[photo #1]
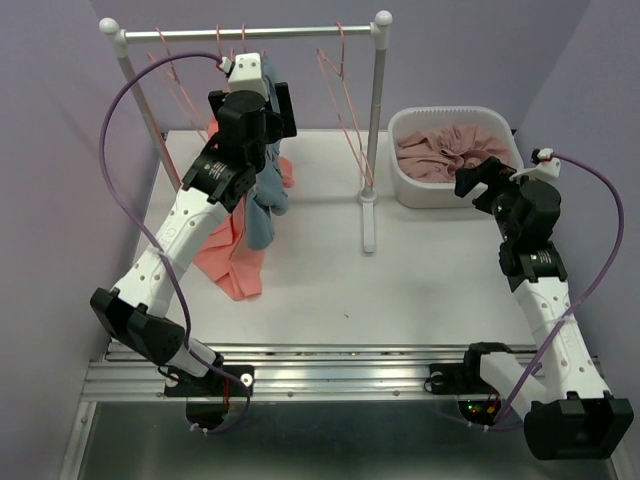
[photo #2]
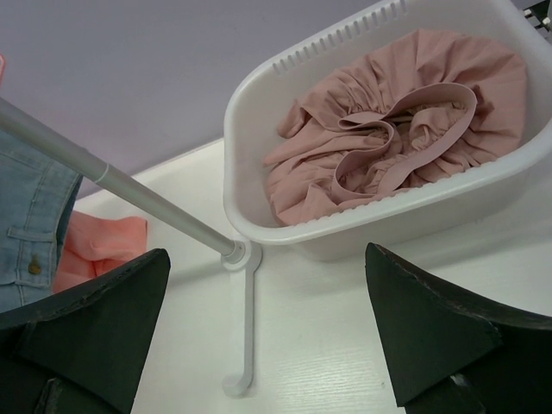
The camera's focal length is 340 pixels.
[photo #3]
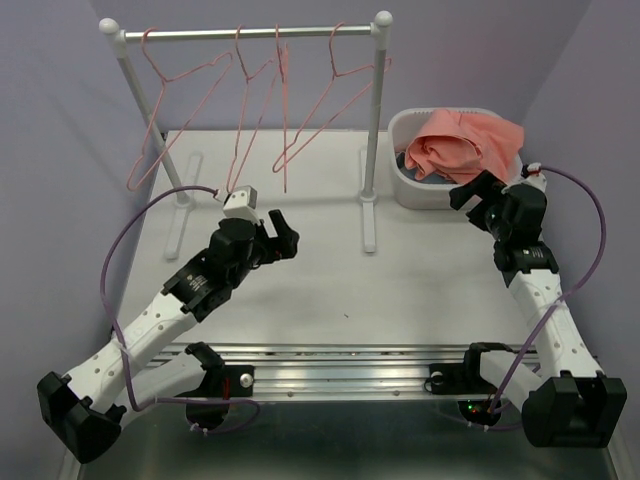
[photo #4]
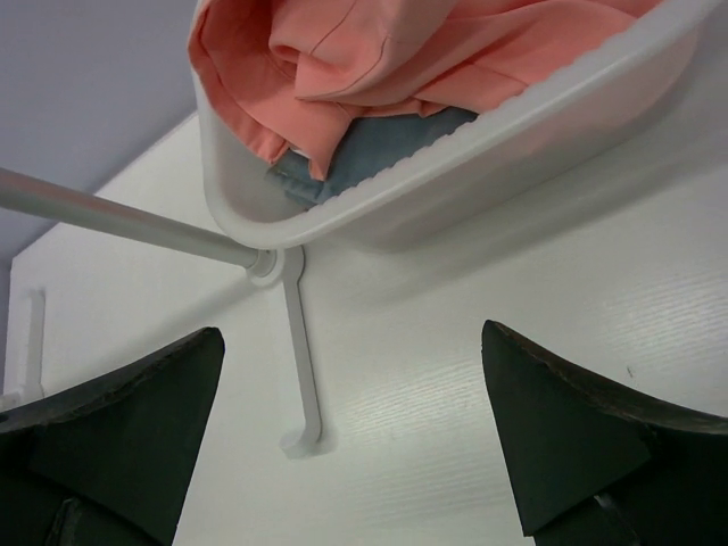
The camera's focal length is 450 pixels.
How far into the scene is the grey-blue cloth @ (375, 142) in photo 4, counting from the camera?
About 30.7 centimetres
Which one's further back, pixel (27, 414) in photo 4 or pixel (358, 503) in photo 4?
Pixel (358, 503) in photo 4
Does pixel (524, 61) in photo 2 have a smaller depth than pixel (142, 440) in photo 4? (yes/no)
No
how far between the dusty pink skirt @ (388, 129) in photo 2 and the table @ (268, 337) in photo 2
About 29.4 centimetres
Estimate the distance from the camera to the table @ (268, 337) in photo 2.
About 44.0 centimetres
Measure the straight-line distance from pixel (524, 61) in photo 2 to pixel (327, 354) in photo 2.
About 36.1 centimetres
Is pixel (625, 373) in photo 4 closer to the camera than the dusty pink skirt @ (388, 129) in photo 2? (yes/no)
Yes
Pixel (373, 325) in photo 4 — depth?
About 39.2 centimetres
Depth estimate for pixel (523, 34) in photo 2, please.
About 31.2 centimetres
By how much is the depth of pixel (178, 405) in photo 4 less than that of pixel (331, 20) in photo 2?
38.0 centimetres
